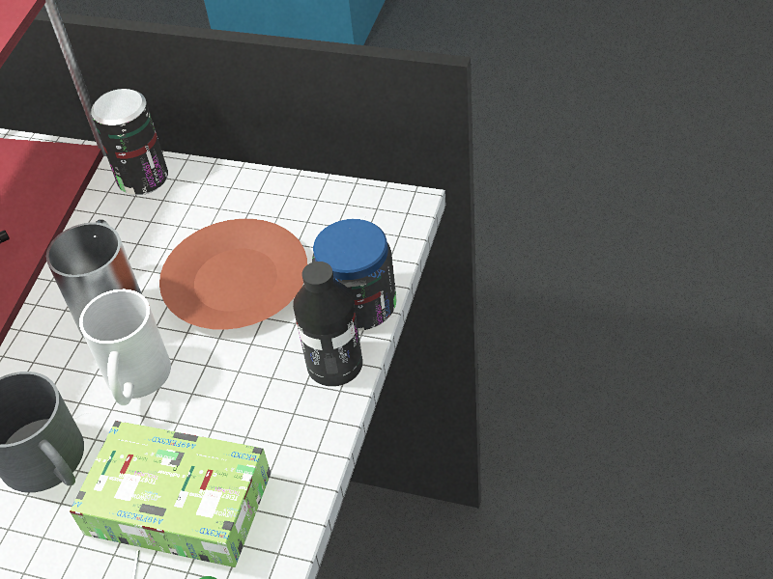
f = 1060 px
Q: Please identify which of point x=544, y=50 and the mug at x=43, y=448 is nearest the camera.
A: the mug at x=43, y=448
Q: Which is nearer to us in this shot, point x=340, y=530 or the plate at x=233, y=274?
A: the plate at x=233, y=274
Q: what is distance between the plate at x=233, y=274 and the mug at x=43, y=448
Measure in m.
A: 0.32m
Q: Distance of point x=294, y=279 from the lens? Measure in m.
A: 1.20m
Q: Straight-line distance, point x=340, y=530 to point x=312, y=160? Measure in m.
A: 0.87m
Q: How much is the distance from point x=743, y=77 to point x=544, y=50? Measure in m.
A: 0.54m
